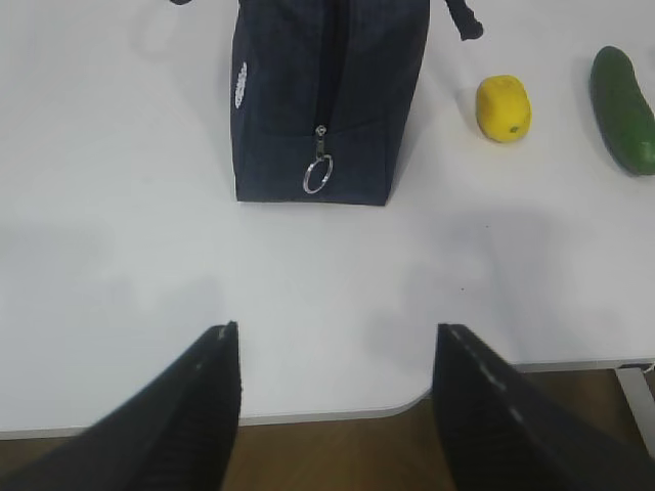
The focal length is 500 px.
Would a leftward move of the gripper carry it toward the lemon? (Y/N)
N
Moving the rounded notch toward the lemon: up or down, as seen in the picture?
up
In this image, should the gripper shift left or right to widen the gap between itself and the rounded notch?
left
